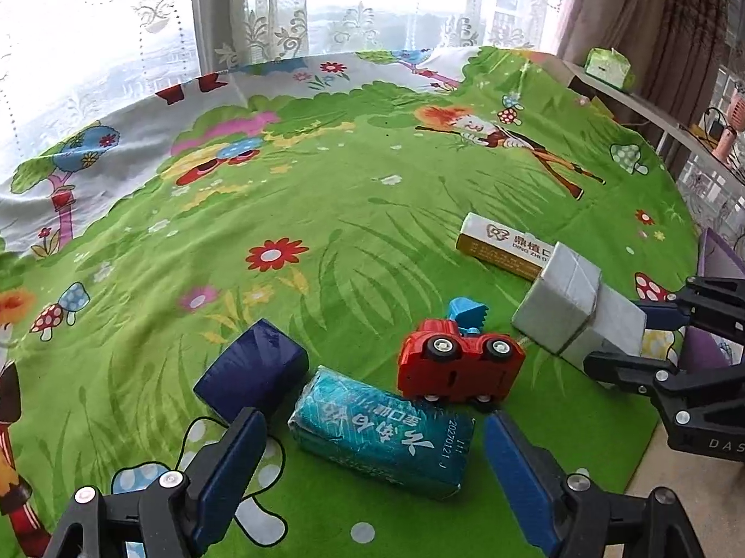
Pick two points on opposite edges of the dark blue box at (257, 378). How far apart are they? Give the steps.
Actual span ≈ 3.5 cm
Opposite edges: (225, 349), (283, 402)
Apparent span = √((283 − 225)² + (402 − 349)²) = 79 px
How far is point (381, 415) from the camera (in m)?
0.124
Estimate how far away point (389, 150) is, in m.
0.313
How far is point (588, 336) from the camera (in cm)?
15.2
